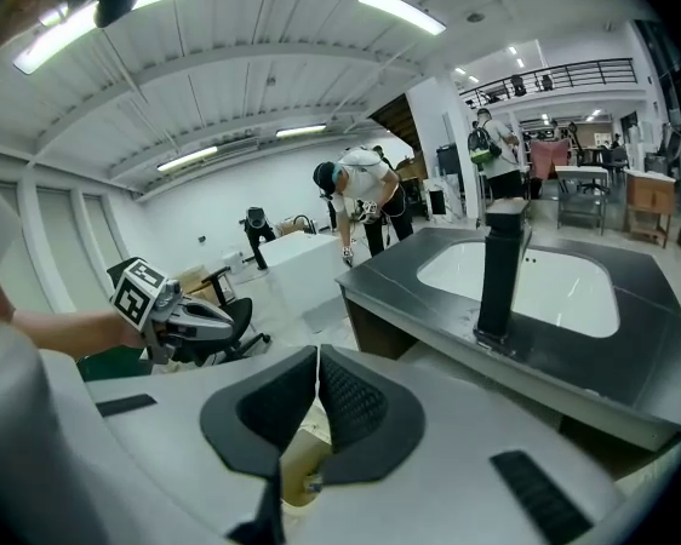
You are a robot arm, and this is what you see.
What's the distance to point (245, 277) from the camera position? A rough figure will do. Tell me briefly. From the lens, point (245, 277) is about 11 feet away.
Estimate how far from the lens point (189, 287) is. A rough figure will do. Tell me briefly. The range from the camera to point (189, 287) is 7 feet.
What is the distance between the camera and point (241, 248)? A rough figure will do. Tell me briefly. The z-distance from the camera to point (241, 248) is 14 feet.
